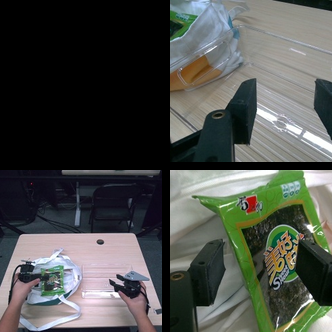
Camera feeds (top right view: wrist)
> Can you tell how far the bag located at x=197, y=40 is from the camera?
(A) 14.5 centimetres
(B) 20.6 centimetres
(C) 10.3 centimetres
B
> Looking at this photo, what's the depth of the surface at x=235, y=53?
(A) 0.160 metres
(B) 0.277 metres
B
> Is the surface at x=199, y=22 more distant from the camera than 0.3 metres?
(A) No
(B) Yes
A
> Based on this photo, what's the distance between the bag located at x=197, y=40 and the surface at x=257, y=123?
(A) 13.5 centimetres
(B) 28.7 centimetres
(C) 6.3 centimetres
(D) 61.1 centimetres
A
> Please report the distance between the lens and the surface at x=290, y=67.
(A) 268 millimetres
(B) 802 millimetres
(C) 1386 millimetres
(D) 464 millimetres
A
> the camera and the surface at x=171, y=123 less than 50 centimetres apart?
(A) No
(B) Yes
B
